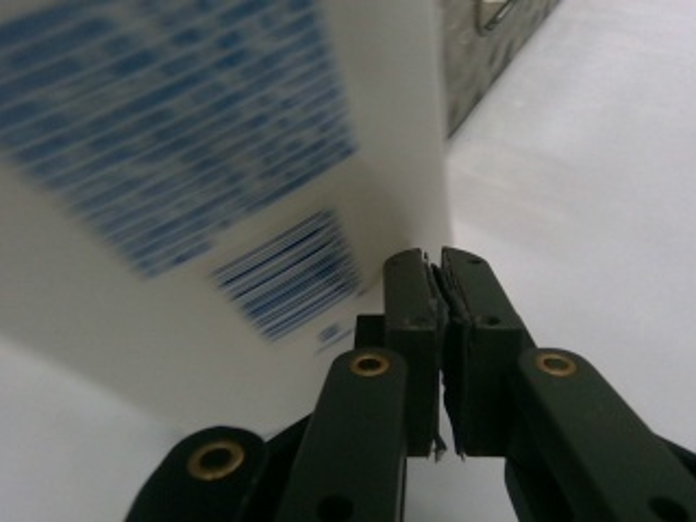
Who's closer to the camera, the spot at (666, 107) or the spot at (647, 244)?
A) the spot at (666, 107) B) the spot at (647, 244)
B)
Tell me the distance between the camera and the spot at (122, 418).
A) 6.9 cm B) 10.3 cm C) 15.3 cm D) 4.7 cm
C)
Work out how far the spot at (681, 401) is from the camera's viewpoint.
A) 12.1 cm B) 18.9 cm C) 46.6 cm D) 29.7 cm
A)
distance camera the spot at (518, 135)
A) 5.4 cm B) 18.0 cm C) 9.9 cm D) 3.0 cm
B)
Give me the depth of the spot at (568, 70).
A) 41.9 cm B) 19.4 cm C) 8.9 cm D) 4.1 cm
B)
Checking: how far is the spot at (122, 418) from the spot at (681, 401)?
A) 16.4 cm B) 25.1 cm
A)
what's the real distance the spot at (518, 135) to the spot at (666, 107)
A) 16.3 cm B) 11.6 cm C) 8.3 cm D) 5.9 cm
D)
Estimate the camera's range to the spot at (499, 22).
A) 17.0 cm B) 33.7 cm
A)
